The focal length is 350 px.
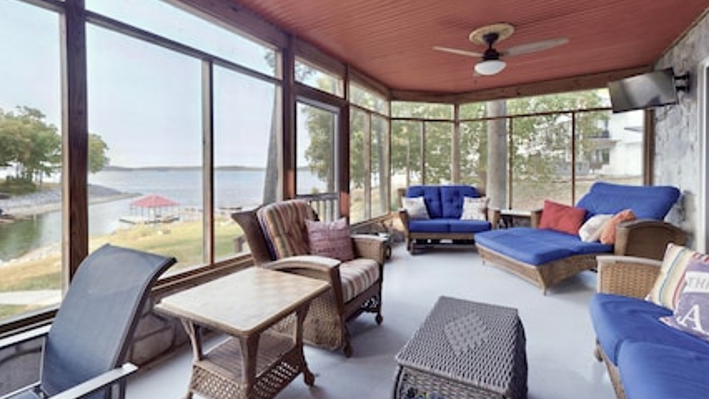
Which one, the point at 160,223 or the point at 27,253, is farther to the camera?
the point at 160,223

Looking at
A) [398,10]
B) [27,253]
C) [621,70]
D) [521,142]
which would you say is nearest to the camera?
[27,253]

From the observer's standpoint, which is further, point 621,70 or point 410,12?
point 621,70

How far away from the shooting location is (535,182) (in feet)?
18.1

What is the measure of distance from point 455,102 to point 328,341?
15.4ft

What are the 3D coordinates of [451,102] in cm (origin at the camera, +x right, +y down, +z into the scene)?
(164, -165, 576)

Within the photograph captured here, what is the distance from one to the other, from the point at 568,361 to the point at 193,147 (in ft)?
9.46

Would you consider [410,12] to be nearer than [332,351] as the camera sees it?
No

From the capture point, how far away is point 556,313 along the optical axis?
114 inches

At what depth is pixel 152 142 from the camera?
2.35 meters

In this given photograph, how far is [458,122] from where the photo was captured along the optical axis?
5831 millimetres

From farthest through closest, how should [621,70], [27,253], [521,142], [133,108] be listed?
[521,142]
[621,70]
[133,108]
[27,253]

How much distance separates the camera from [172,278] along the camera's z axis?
7.87ft

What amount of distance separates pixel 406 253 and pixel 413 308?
6.14 feet

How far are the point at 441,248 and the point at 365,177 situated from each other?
150 centimetres

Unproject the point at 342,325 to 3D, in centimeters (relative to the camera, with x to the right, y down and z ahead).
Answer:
(-7, 75, 220)

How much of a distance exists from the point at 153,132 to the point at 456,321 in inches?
86.7

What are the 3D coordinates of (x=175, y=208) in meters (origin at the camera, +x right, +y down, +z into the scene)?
(-1.29, 0.05, 2.55)

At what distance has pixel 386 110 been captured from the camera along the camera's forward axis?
5518mm

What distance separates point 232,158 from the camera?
2.96 metres

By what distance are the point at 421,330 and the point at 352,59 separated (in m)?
3.46

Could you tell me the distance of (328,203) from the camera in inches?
169

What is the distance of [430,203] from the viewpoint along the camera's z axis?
526 centimetres
